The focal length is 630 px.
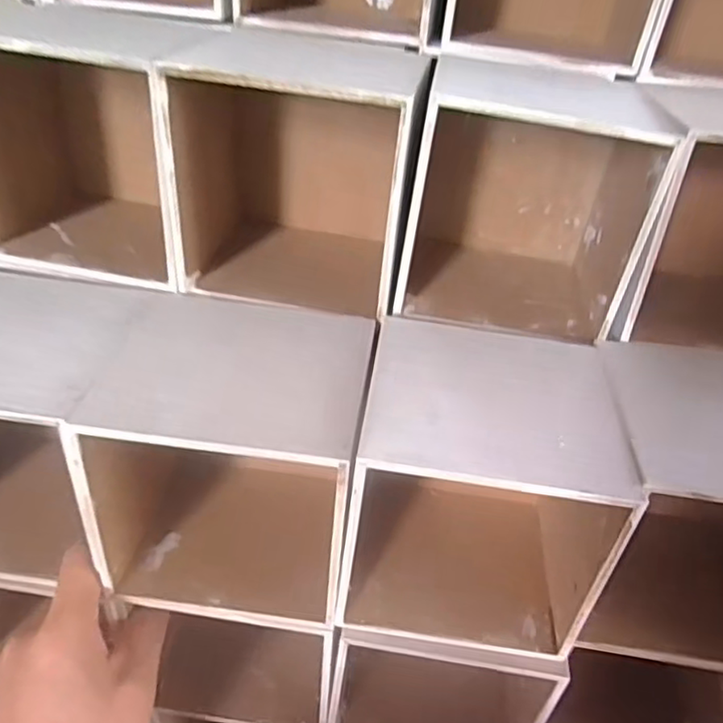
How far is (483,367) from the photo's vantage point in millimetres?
288

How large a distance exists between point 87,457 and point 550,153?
296 mm

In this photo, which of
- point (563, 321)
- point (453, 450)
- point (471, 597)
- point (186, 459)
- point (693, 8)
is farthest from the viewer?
point (693, 8)

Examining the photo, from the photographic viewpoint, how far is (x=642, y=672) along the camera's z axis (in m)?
0.391

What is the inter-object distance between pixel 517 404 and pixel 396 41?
0.229m

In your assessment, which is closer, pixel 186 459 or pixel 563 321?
pixel 563 321

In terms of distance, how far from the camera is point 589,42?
0.439 m

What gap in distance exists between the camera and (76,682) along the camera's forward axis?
0.885 ft

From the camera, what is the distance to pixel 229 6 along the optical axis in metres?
0.374

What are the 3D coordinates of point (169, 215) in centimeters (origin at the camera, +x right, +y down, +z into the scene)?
(-9.3, -7.1, 31.8)

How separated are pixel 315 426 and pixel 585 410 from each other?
115mm

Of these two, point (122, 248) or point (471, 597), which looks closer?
point (471, 597)

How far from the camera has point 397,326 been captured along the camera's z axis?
0.318 meters

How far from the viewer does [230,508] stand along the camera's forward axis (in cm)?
35.1

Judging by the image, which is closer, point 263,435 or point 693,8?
point 263,435

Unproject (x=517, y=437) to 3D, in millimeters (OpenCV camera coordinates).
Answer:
(63, 30, 250)

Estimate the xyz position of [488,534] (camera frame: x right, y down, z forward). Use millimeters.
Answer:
(69, 94, 334)

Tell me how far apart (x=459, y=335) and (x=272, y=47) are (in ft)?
0.630

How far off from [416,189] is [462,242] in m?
0.115

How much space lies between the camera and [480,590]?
12.34 inches

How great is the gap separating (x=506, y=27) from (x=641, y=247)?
233 millimetres

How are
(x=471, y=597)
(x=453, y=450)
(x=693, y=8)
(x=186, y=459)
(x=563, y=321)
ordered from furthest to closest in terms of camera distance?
(x=693, y=8), (x=186, y=459), (x=563, y=321), (x=471, y=597), (x=453, y=450)

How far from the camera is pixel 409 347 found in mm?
301
